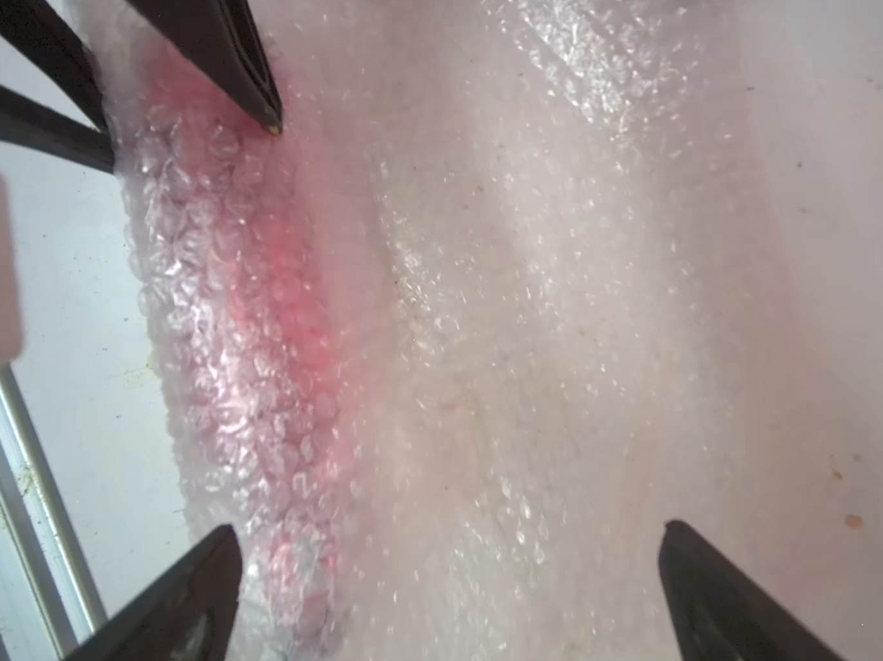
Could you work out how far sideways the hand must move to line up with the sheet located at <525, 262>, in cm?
About 2.9 centimetres to the right.
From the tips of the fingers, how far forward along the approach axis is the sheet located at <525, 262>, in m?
Roughly 0.120 metres.
